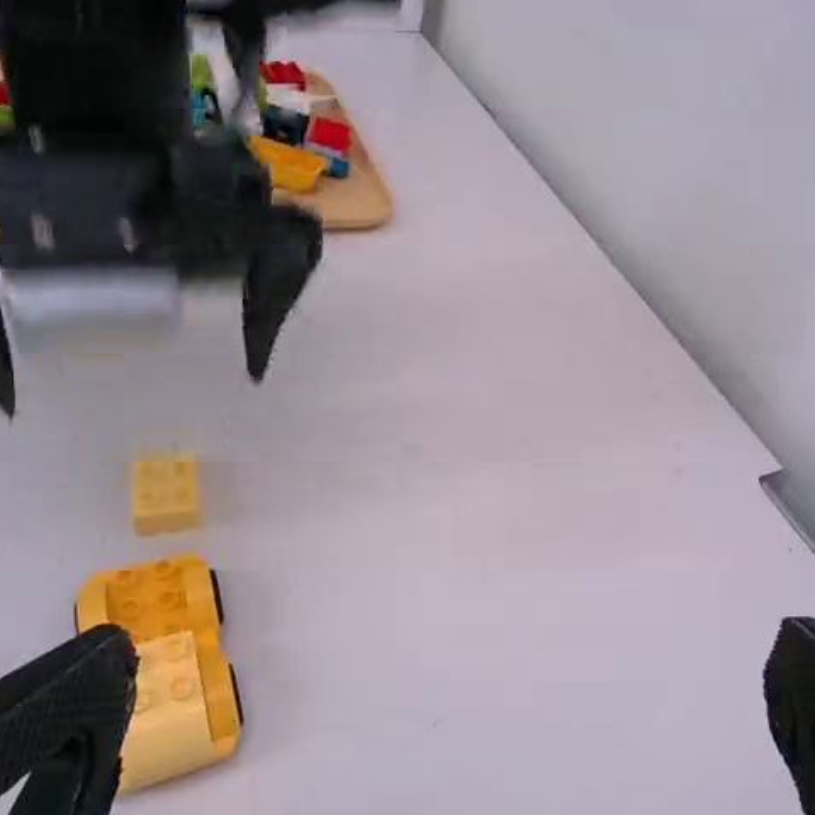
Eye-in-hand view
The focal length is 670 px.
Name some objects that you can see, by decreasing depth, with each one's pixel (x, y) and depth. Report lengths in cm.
red toy block: [282, 72], 65.9 cm
red toy block: [326, 133], 59.1 cm
yellow toy block: [165, 496], 34.1 cm
yellow toy block: [167, 596], 30.1 cm
yellow toy car: [187, 715], 25.9 cm
yellow toy block: [185, 717], 25.9 cm

